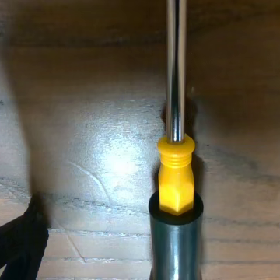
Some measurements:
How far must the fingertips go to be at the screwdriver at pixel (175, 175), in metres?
About 0.034 metres.
